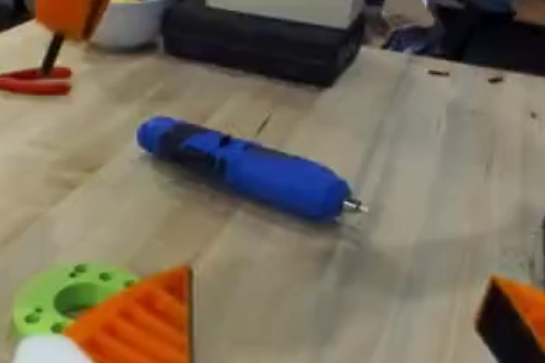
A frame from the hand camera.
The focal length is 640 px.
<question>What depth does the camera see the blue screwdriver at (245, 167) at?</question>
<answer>54.1 centimetres.</answer>
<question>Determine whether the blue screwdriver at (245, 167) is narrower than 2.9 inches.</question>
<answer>Yep.</answer>
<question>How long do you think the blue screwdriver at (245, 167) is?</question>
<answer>21.5 centimetres.</answer>
